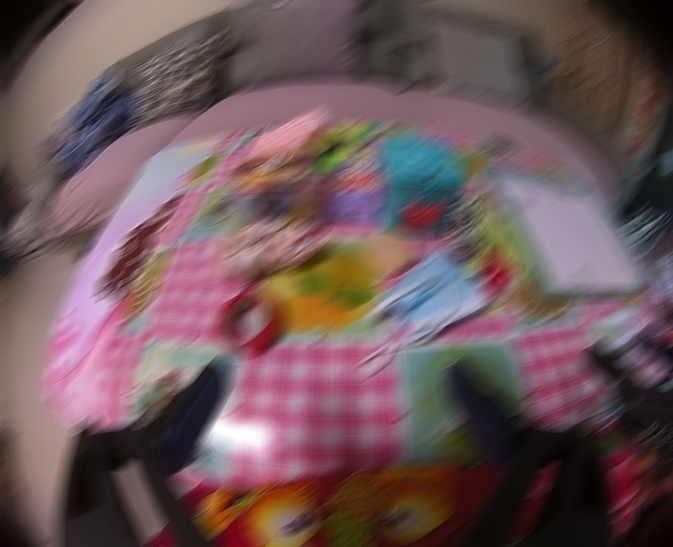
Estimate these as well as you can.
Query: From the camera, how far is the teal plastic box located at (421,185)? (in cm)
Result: Looks like 20.7 centimetres.
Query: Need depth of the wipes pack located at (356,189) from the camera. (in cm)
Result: About 28.7 centimetres from the camera.
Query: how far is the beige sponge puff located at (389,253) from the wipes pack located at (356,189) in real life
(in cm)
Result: Looks like 9.8 centimetres.
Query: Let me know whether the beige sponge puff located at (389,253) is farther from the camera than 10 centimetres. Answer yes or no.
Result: yes
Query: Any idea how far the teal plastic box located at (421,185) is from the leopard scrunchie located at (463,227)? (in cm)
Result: approx 5.8 centimetres
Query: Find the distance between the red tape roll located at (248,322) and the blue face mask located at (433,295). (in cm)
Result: That's roughly 16.2 centimetres.
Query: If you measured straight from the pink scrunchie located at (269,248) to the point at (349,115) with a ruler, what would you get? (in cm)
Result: Around 46.9 centimetres, point to point.
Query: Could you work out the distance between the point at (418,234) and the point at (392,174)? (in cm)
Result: I'd say 8.7 centimetres.
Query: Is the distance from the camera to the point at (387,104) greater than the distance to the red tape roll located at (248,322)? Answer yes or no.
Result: yes
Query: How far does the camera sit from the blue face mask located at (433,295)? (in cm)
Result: Somewhere near 20.4 centimetres.
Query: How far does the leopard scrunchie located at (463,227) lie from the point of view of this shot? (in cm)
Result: Around 22.0 centimetres.
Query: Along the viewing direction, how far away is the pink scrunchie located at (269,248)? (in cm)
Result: It's 23.3 centimetres away.
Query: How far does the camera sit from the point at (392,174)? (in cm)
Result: 20.7 centimetres, roughly.
